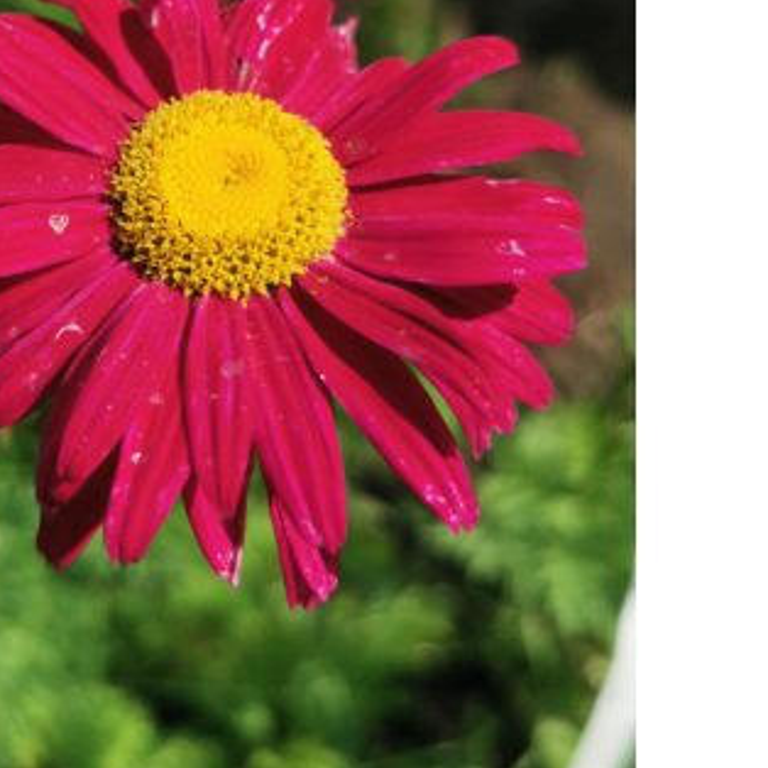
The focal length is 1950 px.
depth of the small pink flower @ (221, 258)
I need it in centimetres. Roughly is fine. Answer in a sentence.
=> From where the picture was taken, the small pink flower @ (221, 258) is about 17 centimetres away.
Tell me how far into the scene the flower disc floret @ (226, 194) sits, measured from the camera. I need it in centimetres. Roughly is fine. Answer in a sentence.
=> The z-distance from the camera to the flower disc floret @ (226, 194) is 17 centimetres.
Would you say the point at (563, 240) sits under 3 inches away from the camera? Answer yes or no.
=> No.
